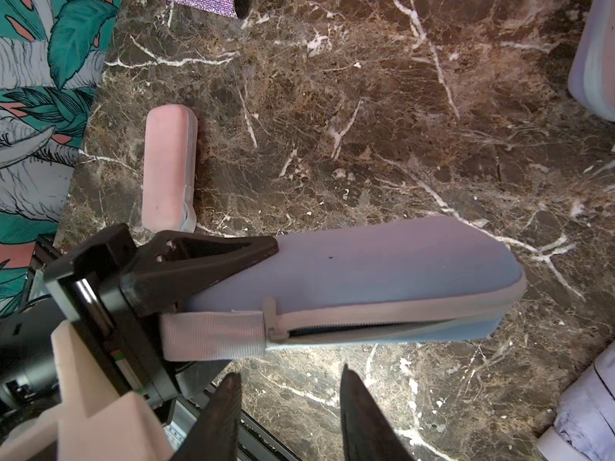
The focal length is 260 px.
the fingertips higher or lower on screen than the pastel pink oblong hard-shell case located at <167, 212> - lower
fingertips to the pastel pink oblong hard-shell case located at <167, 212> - 13 inches
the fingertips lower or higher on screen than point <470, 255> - lower
